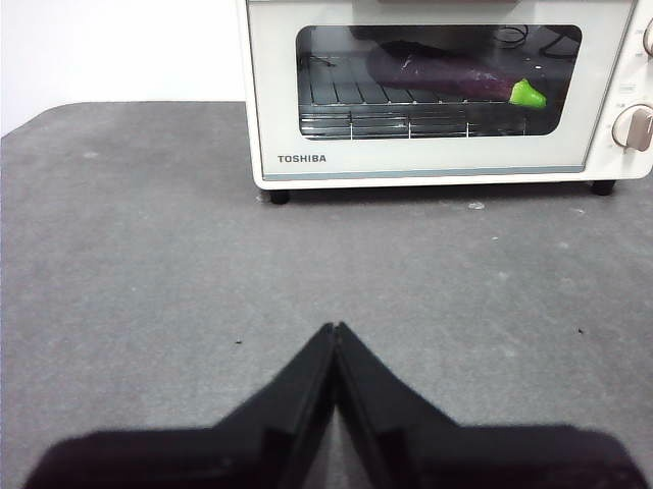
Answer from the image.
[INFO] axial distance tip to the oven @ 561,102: 0.301 metres
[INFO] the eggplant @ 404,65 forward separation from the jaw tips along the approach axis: 0.289 metres
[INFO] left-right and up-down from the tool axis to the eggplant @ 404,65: right 0.054 metres, up 0.076 metres
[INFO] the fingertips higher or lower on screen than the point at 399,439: higher
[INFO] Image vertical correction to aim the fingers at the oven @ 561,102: up
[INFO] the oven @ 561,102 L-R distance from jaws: right 0.188 metres
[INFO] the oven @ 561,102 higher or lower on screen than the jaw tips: higher
